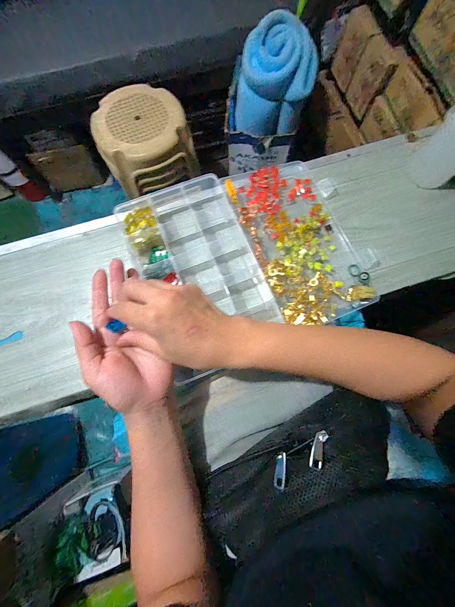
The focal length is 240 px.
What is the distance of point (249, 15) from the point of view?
0.93 meters

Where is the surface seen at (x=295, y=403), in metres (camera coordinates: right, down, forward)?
(0.093, 0.136, 0.331)

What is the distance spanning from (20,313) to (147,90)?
901 mm

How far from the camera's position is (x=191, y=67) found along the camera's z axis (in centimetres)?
109.2

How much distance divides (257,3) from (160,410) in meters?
1.38

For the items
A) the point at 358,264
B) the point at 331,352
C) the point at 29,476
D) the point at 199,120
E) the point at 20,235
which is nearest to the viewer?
the point at 331,352

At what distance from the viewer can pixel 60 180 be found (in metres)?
1.30

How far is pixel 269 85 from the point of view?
79.2 centimetres

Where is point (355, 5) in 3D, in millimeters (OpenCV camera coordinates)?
(373, -866, 711)

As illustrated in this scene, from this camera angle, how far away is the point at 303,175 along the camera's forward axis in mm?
425

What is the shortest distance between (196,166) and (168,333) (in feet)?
2.99

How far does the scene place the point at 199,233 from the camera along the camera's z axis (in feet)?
1.34

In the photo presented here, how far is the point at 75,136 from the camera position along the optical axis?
4.072 ft

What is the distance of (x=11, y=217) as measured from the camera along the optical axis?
1.32 m

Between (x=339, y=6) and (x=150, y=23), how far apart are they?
0.73m

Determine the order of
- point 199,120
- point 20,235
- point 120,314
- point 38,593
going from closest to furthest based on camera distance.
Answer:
1. point 120,314
2. point 38,593
3. point 199,120
4. point 20,235

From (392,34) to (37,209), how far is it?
5.264 feet

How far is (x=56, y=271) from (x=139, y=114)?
2.423ft

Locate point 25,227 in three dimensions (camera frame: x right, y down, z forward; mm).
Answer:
(-1149, -429, 1387)

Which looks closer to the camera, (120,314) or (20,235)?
(120,314)

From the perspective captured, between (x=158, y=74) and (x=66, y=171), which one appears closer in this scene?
(x=158, y=74)

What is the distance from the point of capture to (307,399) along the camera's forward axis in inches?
12.99

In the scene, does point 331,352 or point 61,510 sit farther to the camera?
point 61,510
